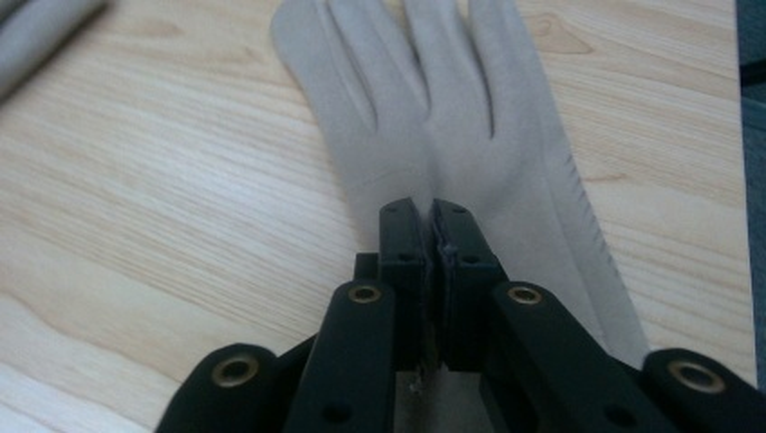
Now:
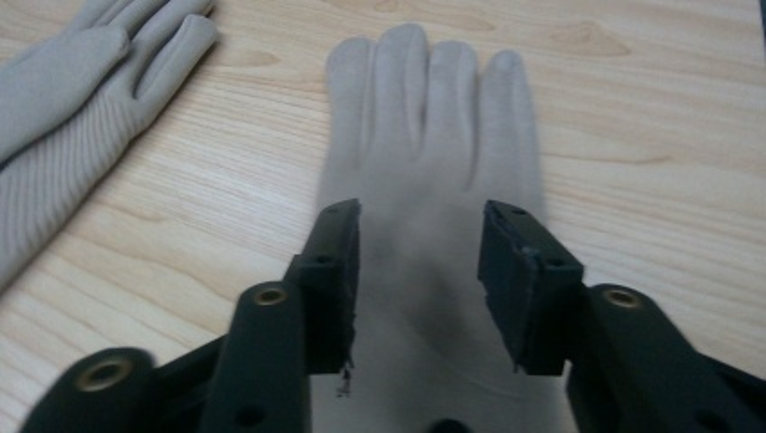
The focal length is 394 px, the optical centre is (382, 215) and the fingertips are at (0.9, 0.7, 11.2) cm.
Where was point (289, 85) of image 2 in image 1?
[191, 63]
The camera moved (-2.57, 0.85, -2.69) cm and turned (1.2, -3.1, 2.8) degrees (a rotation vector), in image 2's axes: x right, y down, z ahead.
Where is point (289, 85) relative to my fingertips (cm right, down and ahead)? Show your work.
In image 1: (191, 63)
Lens distortion: small
Without the rotation = (191, 63) rotated by (-1.2, 3.1, -2.8) degrees = (211, 85)
Shift in x = 211 - 289 = -78 px
Pixels from centre = 211 - 382 = -171 px
Depth = (focal length × move right - pixels from centre × move ahead) / shift = (394 × (-2.57) - (-171) × (-2.69)) / (-78) = (-1012.58 - 459.99) / (-78) = -1472.57 / (-78) = 18.9 cm
Right of the camera = (x - centre x) × depth / focal length = (289 - 382) × 18.9 / 394 = -4.5 cm
Down from the camera = (y - centre y) × depth / focal length = (85 - 215) × 18.9 / 394 = -6.2 cm
From the fingertips = (right, down, depth) - fingertips = (-4.5, -6.2, 18.9) - (0.9, 0.7, 11.2) = (-5.4, -6.9, 7.7) cm
Between the fingers? no
